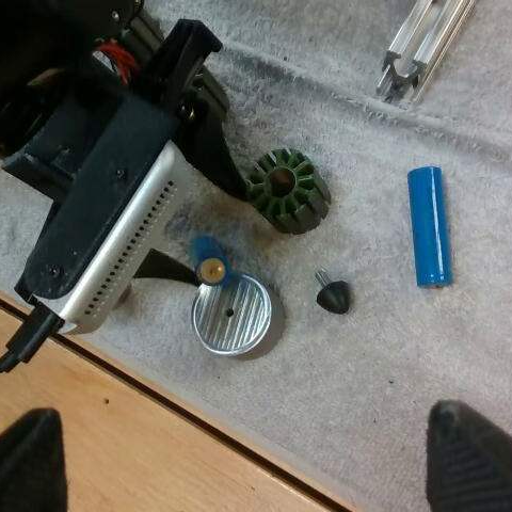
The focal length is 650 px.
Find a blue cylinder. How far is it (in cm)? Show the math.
Pixel: (427, 194)
Edge pixels: (424, 168), (435, 286)
Size in pixels = √((435 - 424)² + (286 - 168)²) = 119 px
True size ≈ 6.5 cm
Depth = focal length · true size / size in pixels = 650 · 6.5 / 119 = 35.5 cm
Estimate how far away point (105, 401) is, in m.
0.419
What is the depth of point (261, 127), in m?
0.413
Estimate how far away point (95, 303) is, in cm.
25.6
